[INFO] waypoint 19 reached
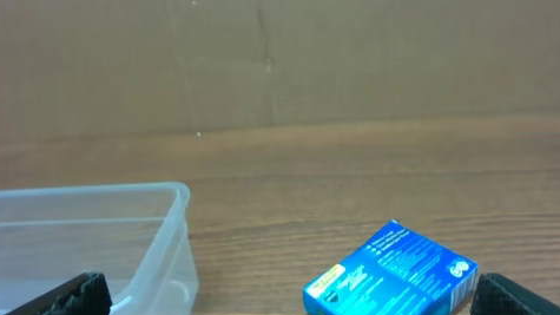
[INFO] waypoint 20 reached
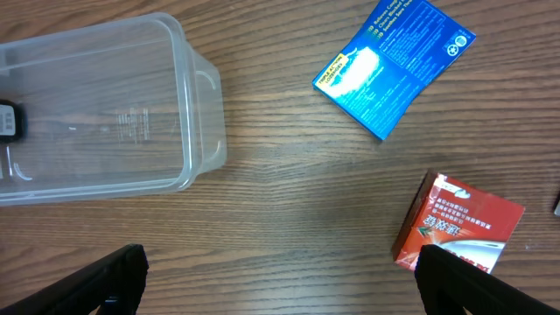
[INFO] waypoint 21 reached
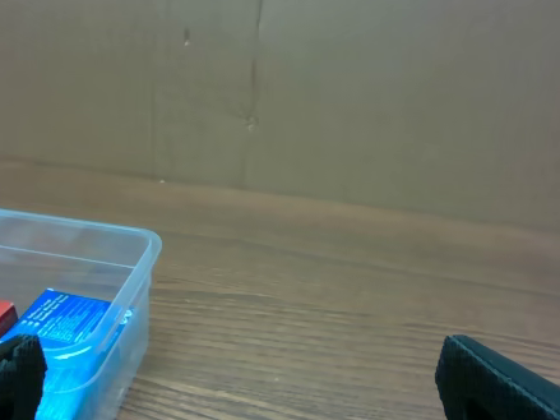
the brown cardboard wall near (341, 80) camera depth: 57 cm.
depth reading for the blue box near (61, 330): 29 cm.
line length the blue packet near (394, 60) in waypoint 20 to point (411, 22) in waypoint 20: 3 cm.
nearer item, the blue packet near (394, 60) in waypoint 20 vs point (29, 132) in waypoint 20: The blue packet near (394, 60) in waypoint 20.
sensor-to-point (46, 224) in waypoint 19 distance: 35 cm.
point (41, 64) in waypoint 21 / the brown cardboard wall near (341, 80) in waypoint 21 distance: 45 cm.
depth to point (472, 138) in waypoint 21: 59 cm.
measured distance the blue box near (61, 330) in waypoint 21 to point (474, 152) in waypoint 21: 55 cm.
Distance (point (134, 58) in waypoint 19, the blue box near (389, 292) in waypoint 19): 53 cm.
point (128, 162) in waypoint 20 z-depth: 33 cm.
